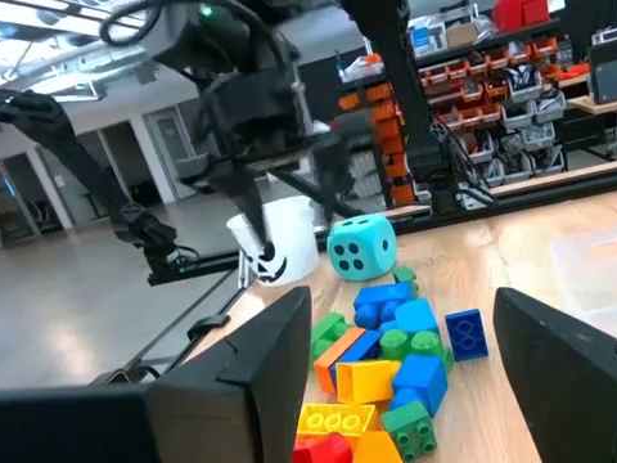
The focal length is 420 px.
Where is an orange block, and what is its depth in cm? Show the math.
Pixel: (341, 346)
Opposite edges: (320, 386), (347, 330)
Apparent span = sqrt((347 - 320)^2 + (386 - 330)^2) = 62 px
Actual span: about 6.0 cm
Depth = focal length * actual span / apparent span = 420 * 6.0 / 62 = 40.6 cm
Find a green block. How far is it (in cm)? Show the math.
Pixel: (406, 422)
Opposite edges: (394, 440), (431, 422)
Apparent span = sqrt((431 - 394)^2 + (440 - 422)^2) = 41 px
Actual span: about 2.9 cm
Depth = focal length * actual span / apparent span = 420 * 2.9 / 41 = 29.7 cm
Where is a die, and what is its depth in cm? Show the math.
Pixel: (363, 237)
Opposite edges: (329, 256), (396, 239)
Apparent span = sqrt((396 - 329)^2 + (256 - 239)^2) = 69 px
Actual span: about 10.7 cm
Depth = focal length * actual span / apparent span = 420 * 10.7 / 69 = 65.1 cm
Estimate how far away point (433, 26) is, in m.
2.323
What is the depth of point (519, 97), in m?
2.178
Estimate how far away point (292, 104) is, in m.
0.326
